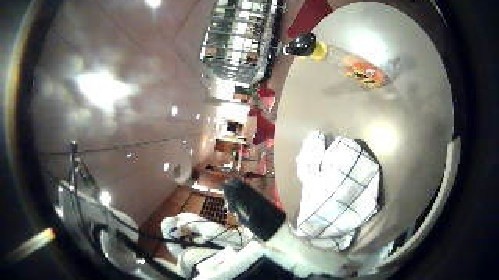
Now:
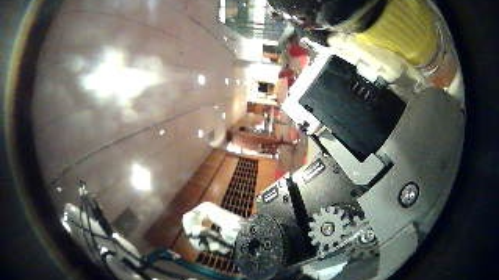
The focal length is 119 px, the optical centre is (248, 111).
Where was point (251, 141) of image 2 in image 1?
[218, 180]
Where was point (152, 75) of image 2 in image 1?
[130, 96]
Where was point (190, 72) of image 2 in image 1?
[166, 101]
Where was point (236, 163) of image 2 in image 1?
[203, 202]
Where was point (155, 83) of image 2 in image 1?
[131, 104]
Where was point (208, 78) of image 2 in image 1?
[181, 111]
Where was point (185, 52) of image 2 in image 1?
[164, 81]
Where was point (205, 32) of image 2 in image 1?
[185, 66]
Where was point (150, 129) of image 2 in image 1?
[118, 150]
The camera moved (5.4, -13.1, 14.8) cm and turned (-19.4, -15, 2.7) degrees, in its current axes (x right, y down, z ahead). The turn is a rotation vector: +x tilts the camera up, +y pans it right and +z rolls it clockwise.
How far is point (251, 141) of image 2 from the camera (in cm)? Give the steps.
Same point in image 1: (218, 180)
Lens distortion: too large to triangulate
Depth ≈ 591.8 cm
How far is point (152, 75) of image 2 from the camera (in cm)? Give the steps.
Same point in image 1: (130, 96)
Lens distortion: too large to triangulate
Depth ≈ 181.1 cm
